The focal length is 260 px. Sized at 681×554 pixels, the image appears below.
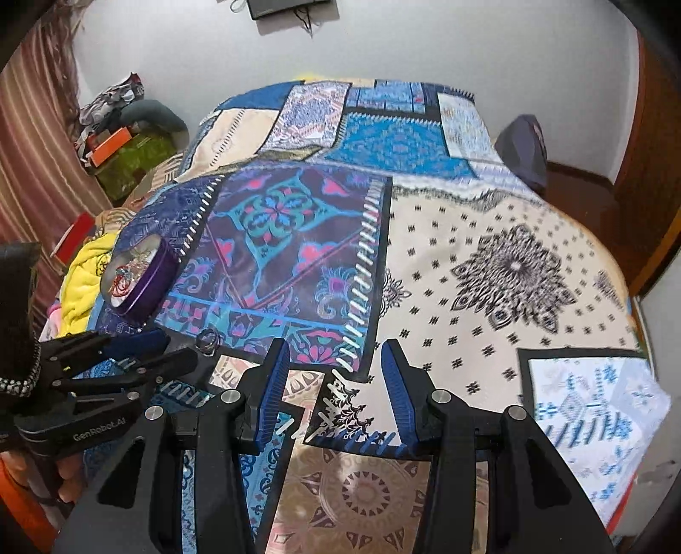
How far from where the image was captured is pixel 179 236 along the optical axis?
0.908ft

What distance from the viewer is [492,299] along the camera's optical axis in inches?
5.63

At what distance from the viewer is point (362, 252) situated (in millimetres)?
217

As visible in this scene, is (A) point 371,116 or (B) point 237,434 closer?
(B) point 237,434

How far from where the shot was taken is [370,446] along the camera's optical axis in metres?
0.12

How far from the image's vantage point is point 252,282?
0.735 ft

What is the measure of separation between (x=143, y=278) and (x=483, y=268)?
29.2cm

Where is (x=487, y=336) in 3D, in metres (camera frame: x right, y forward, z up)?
(0.087, 0.127, -0.031)

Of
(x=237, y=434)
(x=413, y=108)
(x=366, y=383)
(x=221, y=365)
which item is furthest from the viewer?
(x=413, y=108)

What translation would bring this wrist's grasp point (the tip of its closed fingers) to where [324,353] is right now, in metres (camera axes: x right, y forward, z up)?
(-0.006, 0.053, -0.014)

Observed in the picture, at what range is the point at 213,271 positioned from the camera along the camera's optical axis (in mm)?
235

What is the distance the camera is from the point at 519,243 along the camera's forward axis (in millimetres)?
162

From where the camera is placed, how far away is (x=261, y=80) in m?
1.10

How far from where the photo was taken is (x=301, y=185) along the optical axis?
0.27 m

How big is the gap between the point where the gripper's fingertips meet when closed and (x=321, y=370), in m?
0.05

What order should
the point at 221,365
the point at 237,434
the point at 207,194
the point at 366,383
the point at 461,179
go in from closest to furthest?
1. the point at 237,434
2. the point at 366,383
3. the point at 221,365
4. the point at 207,194
5. the point at 461,179

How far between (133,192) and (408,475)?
137.5 centimetres

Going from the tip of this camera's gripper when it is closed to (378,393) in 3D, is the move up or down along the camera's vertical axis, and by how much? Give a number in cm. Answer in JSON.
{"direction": "down", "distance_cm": 3.2}

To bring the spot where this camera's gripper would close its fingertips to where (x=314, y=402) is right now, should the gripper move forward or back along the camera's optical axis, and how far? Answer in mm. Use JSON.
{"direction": "forward", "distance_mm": 29}

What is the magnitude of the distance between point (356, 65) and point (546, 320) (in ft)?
4.67

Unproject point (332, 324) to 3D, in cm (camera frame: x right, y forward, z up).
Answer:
(0.0, 19.8, -3.2)

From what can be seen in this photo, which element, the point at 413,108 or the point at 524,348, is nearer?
the point at 524,348

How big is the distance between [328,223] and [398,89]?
568 mm

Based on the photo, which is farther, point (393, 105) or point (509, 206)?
point (393, 105)

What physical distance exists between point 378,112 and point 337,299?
52.1cm

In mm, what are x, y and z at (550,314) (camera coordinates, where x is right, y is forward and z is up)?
(136, 121, -20)

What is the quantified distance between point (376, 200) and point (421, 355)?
0.481 feet
